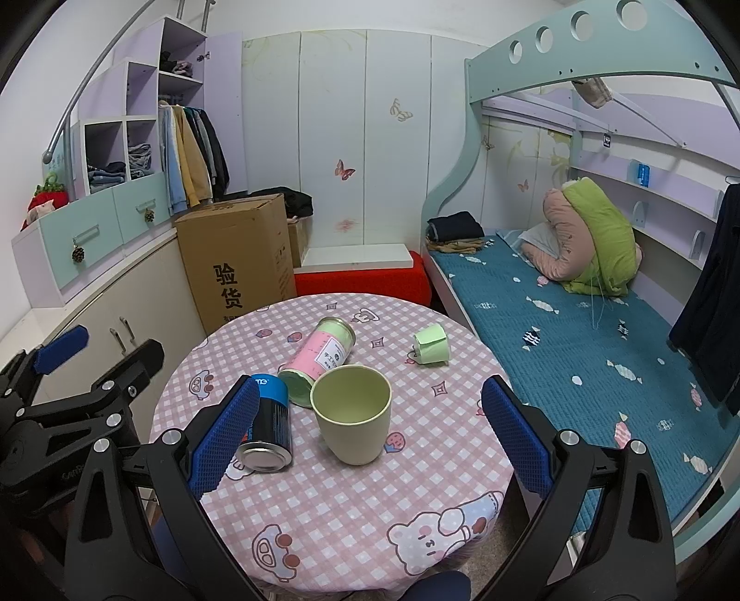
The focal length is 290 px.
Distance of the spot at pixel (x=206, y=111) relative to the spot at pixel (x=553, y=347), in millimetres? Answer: 2170 mm.
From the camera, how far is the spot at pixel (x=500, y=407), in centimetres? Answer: 9 cm.
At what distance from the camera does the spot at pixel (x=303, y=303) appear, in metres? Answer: 0.63 m.
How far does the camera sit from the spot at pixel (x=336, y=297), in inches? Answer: 25 in.
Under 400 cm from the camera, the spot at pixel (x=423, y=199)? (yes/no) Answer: Yes.
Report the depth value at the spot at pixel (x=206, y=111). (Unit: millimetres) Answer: 1252 mm.
